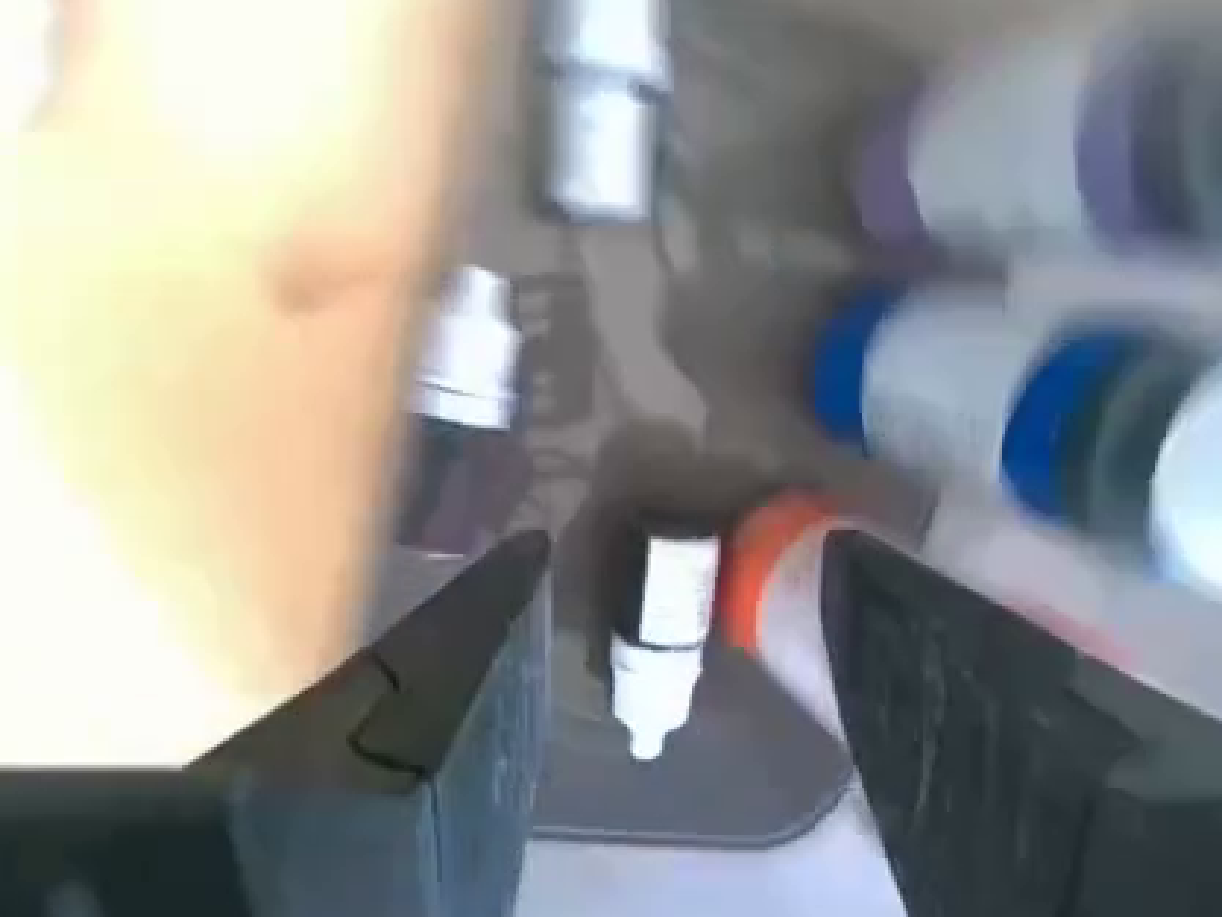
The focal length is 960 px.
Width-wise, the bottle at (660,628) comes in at 0.7 inches.
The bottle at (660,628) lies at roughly 7.1 inches from the camera.
